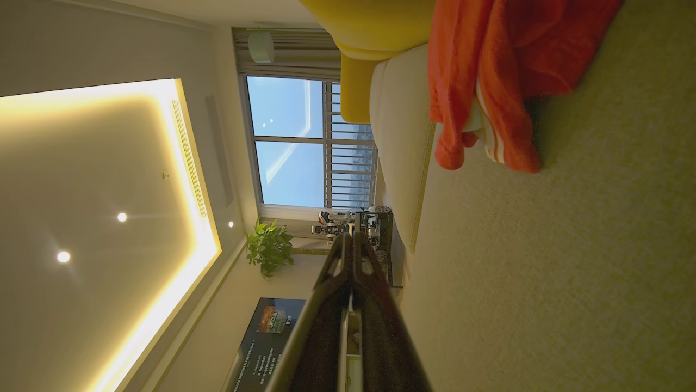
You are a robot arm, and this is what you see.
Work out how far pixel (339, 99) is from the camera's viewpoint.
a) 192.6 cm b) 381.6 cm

b) 381.6 cm

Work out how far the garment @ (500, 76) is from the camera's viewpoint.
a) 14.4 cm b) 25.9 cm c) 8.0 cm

a) 14.4 cm

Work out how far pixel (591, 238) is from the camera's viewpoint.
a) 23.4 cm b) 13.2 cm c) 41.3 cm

b) 13.2 cm

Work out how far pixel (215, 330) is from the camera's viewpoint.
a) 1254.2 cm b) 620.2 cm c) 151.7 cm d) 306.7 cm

d) 306.7 cm

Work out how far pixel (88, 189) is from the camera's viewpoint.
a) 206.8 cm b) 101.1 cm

a) 206.8 cm

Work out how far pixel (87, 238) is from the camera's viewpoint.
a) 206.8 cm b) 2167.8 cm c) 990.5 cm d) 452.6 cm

a) 206.8 cm

